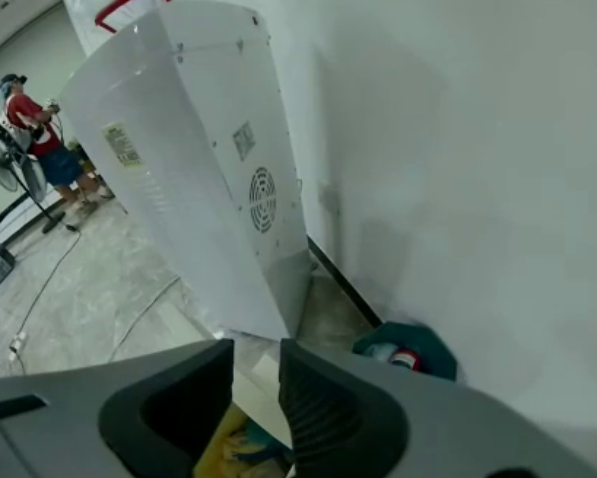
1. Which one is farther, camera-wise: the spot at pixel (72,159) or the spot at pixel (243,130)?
The spot at pixel (72,159).
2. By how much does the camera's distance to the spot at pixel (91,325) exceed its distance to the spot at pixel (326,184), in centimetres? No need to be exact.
24 centimetres.
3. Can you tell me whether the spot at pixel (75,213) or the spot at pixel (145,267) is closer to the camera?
The spot at pixel (145,267).
